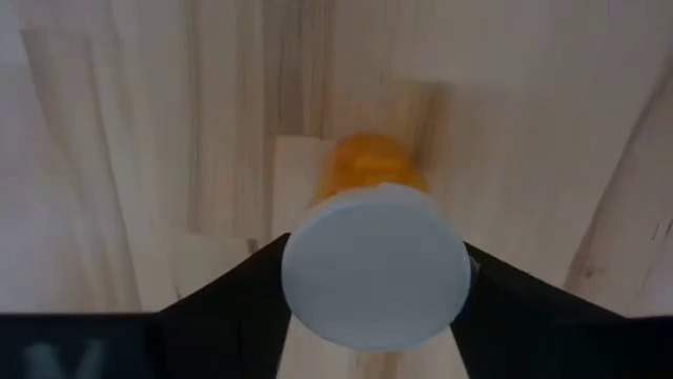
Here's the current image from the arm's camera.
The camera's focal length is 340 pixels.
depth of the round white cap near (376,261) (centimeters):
7.7
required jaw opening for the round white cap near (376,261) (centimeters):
4.2
